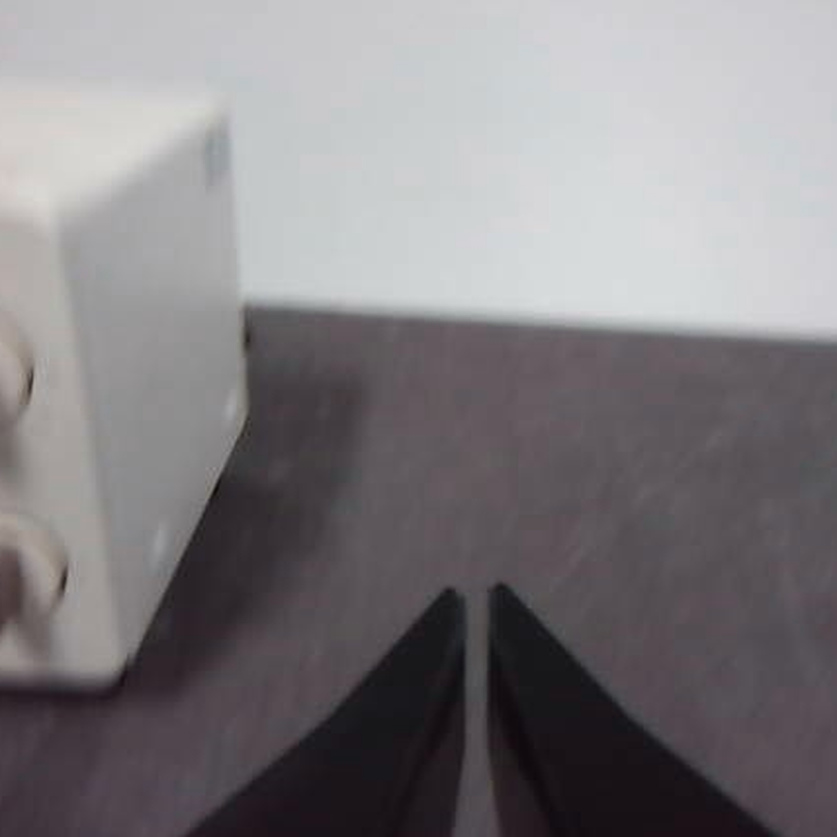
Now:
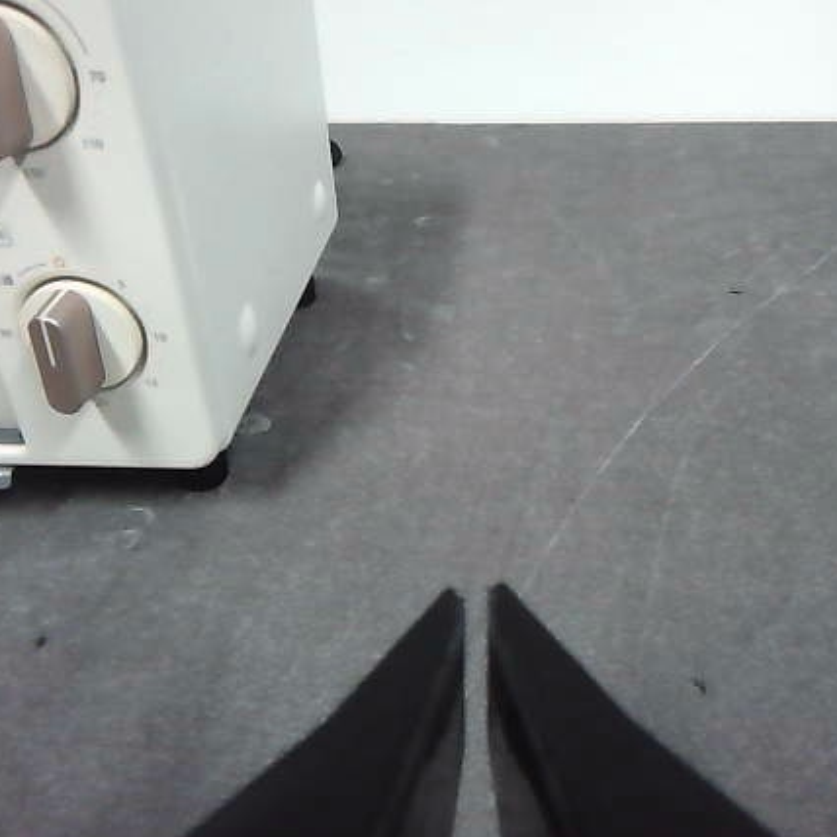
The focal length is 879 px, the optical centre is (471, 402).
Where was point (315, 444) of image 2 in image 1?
[215, 653]
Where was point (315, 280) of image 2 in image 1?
[221, 479]
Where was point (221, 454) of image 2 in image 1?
[126, 668]
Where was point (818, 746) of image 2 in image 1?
out of view
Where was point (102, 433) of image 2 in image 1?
[15, 659]
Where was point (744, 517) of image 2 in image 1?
hidden
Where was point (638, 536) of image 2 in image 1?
hidden
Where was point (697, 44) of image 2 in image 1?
[577, 256]
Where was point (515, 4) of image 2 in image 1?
[418, 214]
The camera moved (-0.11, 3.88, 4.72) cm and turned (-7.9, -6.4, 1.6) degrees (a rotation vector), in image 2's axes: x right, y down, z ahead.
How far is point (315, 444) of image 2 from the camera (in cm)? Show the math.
Match in image 1: (215, 653)
Lens distortion: small
Corrected for the turn = (215, 653) rotated by (7.9, 6.4, -1.6) degrees = (329, 527)
Shift in y = 527 - 444 = 83 px
Pixels from centre = 527 - 402 = 125 px
Depth = (focal length * move down - pixels from centre * move ahead) / shift = (879 * 3.88 - 125 * 4.72) / 83 = (3410.52 - 590) / 83 = 2820.52 / 83 = 34.0 cm
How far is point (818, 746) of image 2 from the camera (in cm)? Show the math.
Match in image 1: out of view, so can't triangulate
Depth: about 23.5 cm
